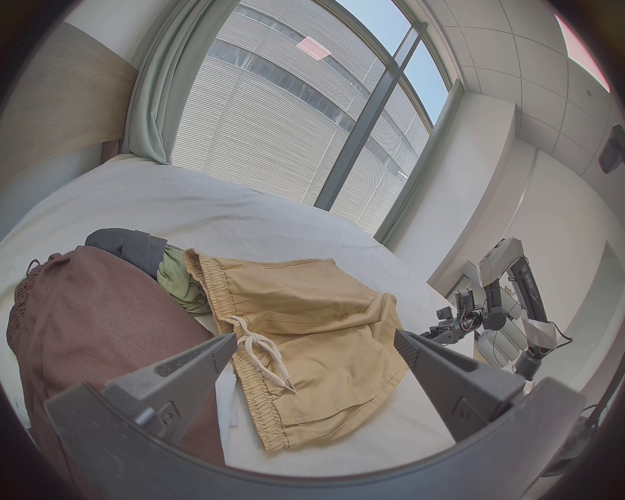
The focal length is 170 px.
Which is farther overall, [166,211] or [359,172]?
[359,172]

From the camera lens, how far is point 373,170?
161.4cm

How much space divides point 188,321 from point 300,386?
0.582 ft

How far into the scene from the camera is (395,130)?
57.40 inches

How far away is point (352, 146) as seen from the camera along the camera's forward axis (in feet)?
4.43

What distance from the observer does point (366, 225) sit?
6.748 ft

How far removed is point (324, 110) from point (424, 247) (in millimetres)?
1824

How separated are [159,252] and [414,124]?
2493mm

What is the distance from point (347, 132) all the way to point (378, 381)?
1723 mm

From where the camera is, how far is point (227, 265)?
23.6 cm

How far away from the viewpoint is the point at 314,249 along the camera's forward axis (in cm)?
63.8

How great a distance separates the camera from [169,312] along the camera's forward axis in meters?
0.17

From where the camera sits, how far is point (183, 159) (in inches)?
32.47

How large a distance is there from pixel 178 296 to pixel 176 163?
108.1 cm

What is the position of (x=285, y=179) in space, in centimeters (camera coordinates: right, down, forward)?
(-21.8, -59.0, 133.0)

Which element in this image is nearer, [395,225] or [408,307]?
[408,307]

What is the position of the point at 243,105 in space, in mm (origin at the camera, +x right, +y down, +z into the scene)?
(-445, -936, 833)

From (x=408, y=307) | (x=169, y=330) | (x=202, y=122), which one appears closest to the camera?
(x=169, y=330)

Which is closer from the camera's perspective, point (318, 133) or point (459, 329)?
point (459, 329)

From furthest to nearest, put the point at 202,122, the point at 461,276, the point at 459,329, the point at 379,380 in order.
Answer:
the point at 461,276 → the point at 202,122 → the point at 459,329 → the point at 379,380

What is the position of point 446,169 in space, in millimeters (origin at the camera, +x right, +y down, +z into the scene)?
(1650, -1000, 1620)

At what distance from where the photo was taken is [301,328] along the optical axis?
27.3cm

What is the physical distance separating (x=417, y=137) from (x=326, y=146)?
1337 mm
